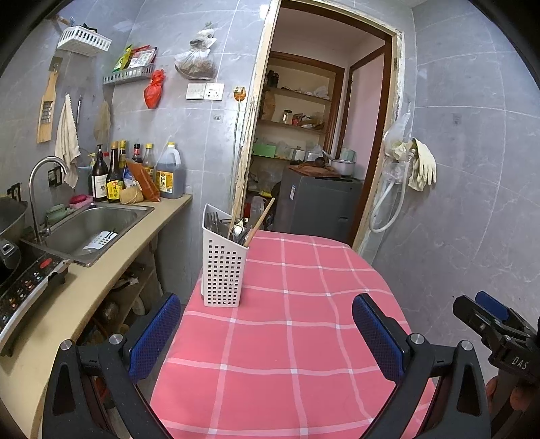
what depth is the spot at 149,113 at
0.756 m

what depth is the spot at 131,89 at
0.681 m

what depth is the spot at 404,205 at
0.905 m

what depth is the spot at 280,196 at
1.777 m

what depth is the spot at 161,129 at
0.799 m

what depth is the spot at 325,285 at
0.496 m

